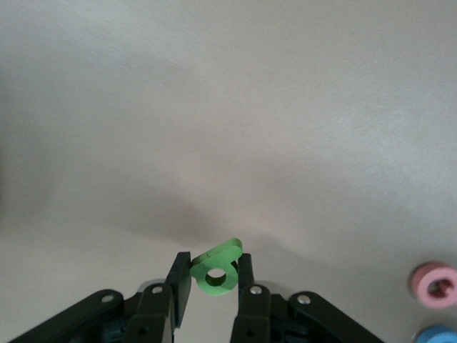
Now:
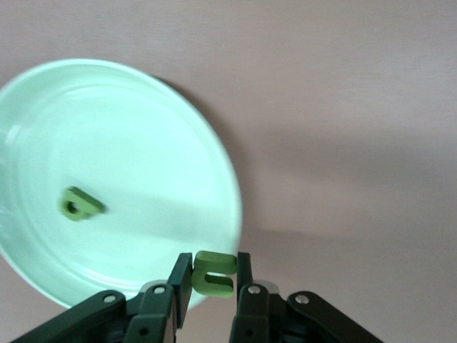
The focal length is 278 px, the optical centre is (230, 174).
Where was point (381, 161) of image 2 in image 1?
[121, 175]
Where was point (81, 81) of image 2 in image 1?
out of view
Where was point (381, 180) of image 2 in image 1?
[120, 194]
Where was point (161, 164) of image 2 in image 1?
out of view
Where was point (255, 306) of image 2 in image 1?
on the gripper
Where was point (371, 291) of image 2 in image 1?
hidden
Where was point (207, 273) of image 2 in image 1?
moved
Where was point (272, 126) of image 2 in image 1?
[15, 114]
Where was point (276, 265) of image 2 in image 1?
[13, 261]
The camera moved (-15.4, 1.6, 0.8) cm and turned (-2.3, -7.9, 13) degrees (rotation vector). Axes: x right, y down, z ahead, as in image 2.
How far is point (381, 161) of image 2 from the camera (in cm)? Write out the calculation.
In image 1: (121, 175)
Lens distortion: small
Corrected for the turn = (121, 175) rotated by (2.3, 7.9, -13) degrees = (165, 183)
Shift in x = 165 − 381 = -216 px
Pixels from centre = 165 − 230 = -65 px
Depth = (focal length × move right − pixels from centre × move ahead) / shift = (278 × (-15.4) − (-65) × 0.8) / (-216) = (-4281.2 − (-52)) / (-216) = -4229.2 / (-216) = 19.6 cm
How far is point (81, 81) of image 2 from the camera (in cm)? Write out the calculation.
In image 1: out of view, so can't triangulate
Estimated depth ≈ 18.9 cm
